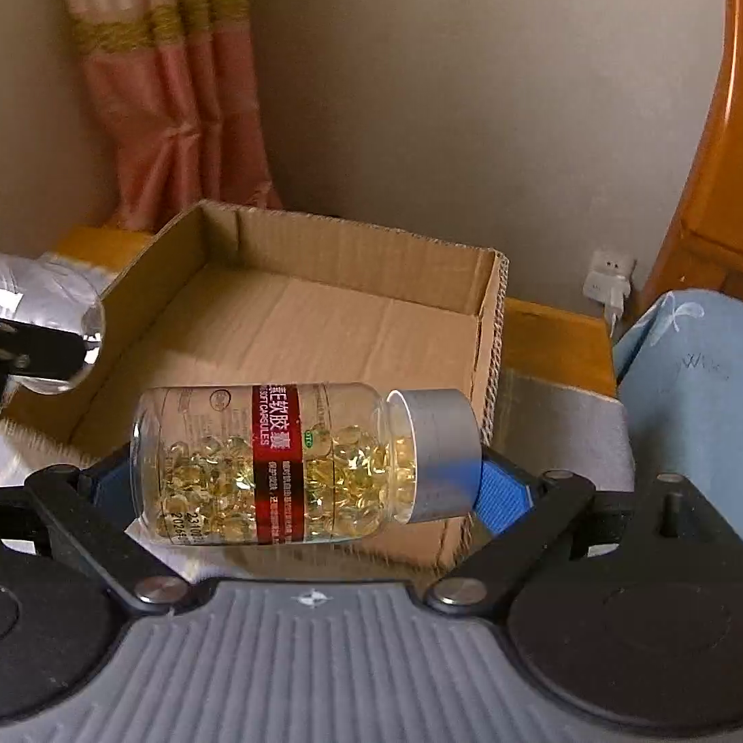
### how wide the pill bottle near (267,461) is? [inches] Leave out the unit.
1.5

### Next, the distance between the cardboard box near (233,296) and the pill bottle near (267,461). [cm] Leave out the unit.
31.2

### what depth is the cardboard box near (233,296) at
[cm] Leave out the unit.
41.1

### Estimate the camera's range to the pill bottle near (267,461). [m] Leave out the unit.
0.109

